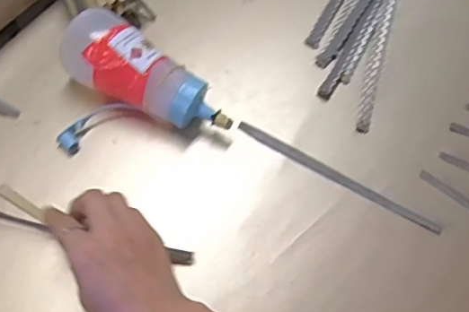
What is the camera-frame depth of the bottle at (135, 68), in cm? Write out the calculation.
Opposite edges: (69, 23), (228, 129)
Real size across the view ≈ 16.6 cm
Apparent size = √((228 − 69)² + (129 − 23)²) = 191 px
Focal length ≈ 550 px
Depth = focal length × real size / apparent size = 550 × 16.6 / 191 = 47.8 cm
